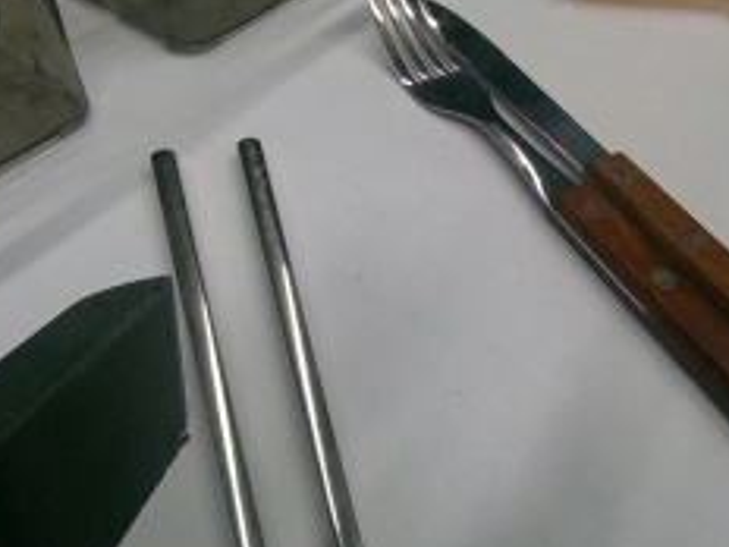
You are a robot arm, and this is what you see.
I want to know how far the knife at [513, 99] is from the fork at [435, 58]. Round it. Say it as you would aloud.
three centimetres

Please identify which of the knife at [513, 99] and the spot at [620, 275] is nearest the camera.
the spot at [620, 275]

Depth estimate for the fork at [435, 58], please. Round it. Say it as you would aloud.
twenty-three centimetres

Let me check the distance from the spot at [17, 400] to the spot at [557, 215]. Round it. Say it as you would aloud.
fifteen centimetres

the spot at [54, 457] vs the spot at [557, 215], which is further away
the spot at [557, 215]

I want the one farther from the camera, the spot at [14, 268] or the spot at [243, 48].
the spot at [243, 48]

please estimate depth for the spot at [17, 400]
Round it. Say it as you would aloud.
seven centimetres

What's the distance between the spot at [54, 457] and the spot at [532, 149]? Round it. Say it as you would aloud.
sixteen centimetres

